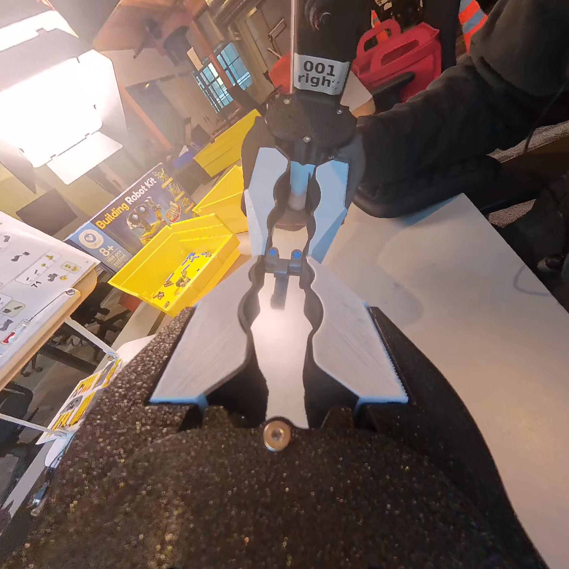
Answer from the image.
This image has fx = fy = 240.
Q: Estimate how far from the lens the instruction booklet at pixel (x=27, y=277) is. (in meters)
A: It's about 0.371 m away.
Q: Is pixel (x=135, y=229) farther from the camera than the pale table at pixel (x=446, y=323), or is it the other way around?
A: Pixel (x=135, y=229) is further.
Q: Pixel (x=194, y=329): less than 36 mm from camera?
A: No.
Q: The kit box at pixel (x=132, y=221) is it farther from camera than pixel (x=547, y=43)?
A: Yes.
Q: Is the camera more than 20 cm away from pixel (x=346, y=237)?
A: Yes.
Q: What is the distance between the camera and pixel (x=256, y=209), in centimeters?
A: It's roughly 16.1 cm from the lens.
